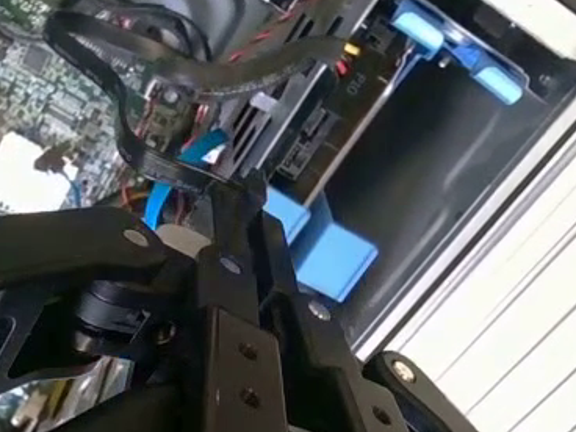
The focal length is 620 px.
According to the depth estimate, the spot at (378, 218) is 284 millimetres from the camera.
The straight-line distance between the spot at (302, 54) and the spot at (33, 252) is 129 millimetres.
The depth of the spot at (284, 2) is 250 millimetres.
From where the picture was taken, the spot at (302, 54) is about 198 millimetres away.
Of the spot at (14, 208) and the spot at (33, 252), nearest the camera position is the spot at (33, 252).
